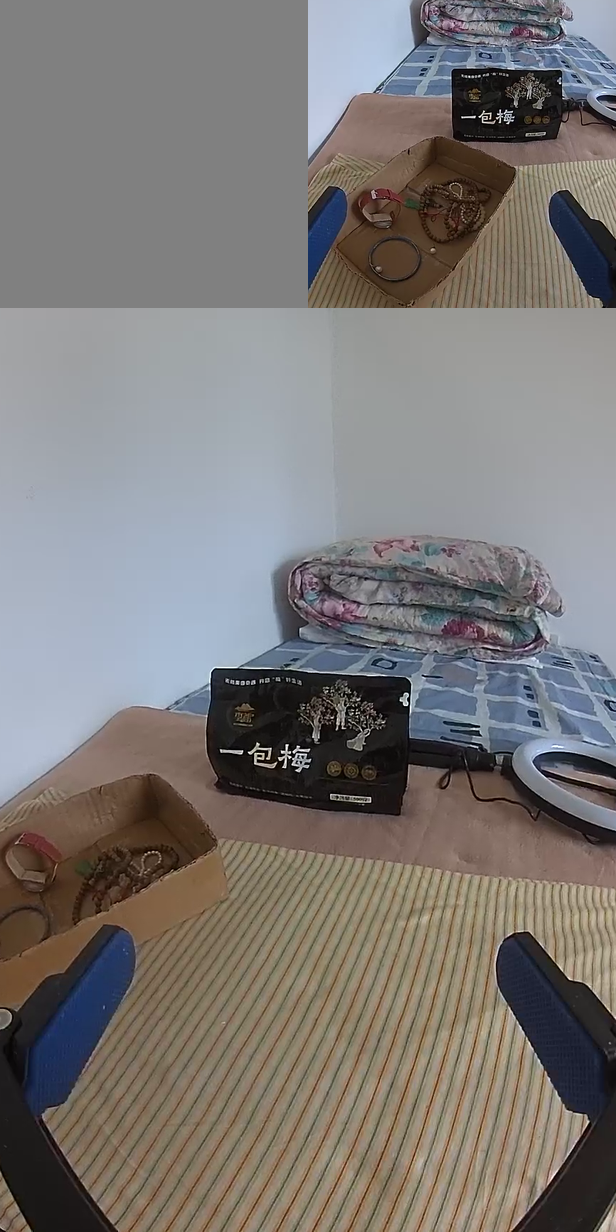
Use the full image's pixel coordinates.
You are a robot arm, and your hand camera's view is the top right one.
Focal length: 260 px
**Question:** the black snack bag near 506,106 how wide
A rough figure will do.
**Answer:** About 152 millimetres

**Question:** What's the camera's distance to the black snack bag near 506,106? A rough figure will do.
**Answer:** About 522 millimetres

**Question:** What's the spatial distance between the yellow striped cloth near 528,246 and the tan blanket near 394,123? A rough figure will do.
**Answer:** About 411 millimetres

